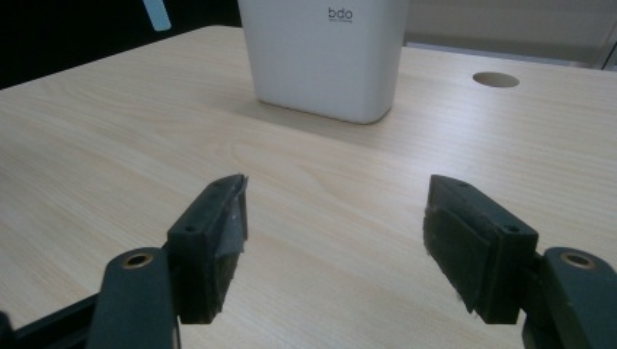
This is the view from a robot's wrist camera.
1. From the viewpoint of this shot, is pixel x=572, y=185 under 500mm away? Answer yes or no.
yes
2. Could you estimate how far pixel x=396, y=201 is from the camera (mm)? Number only.
213
3. Is pixel x=152, y=179 less than 100mm away from where the picture was taken? Answer yes or no.
no
4. Pixel x=214, y=48 closer than pixel x=285, y=66? Answer yes or no.
no
5. please estimate depth for pixel x=358, y=204
[mm] Number only.
212
6. Please tell me the depth of pixel x=473, y=173 as seen from the camera. [mm] Number only.
231
7. Work out how far pixel x=473, y=173 is from pixel x=152, y=179. [mm] Number only.
244
